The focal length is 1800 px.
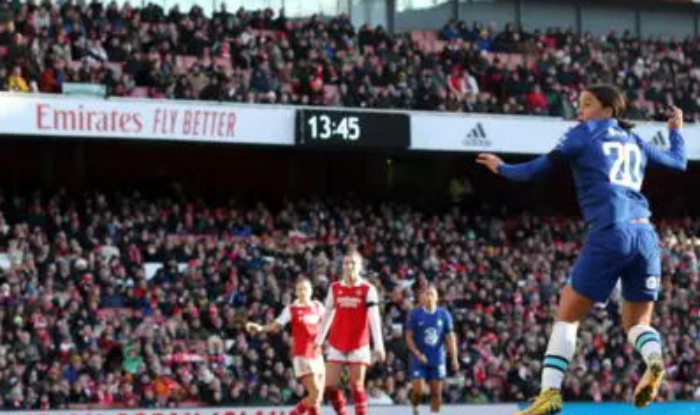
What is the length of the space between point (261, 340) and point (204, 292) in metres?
1.80

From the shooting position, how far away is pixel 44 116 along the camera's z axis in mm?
38247

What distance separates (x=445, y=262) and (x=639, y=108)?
27.0 ft

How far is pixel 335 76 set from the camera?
4314 centimetres

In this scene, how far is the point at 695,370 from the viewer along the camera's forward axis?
133 ft

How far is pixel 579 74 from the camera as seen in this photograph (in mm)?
47197

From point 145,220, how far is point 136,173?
10.3ft

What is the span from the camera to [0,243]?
37.4 m

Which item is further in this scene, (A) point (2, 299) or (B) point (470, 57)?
(B) point (470, 57)

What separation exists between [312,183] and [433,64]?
168 inches

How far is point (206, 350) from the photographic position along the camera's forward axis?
35642mm

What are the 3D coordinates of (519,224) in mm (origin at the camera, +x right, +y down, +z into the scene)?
(4373, 430, 46467)

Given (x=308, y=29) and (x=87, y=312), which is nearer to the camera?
(x=87, y=312)

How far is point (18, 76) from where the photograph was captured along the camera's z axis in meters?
38.6

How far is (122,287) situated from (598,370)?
10.4m

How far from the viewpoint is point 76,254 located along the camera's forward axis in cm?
3723

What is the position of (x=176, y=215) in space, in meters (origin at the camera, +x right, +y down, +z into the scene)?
(-3.93, 0.18, 40.91)

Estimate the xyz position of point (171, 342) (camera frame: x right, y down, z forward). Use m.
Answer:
(-3.51, 2.64, 35.45)

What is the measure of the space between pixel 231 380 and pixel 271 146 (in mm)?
8356

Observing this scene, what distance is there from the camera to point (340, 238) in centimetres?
4197

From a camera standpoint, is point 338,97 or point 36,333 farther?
point 338,97
